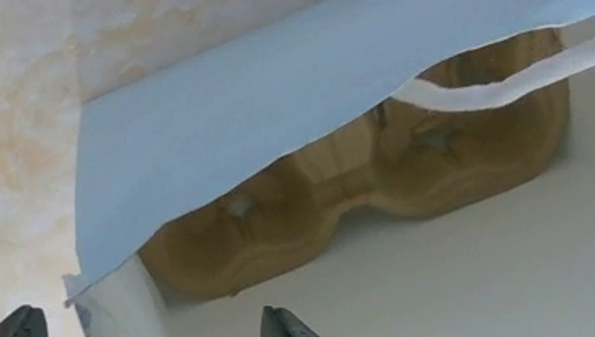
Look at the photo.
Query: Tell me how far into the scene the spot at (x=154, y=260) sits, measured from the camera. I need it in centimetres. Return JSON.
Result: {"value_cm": 35.1}
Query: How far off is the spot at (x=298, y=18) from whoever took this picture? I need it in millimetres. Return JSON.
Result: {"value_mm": 382}
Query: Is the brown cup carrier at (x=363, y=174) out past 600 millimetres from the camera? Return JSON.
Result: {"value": false}
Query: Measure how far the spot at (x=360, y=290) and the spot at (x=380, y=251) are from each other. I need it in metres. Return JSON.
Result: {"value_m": 0.036}
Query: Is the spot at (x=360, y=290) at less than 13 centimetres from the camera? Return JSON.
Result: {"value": false}
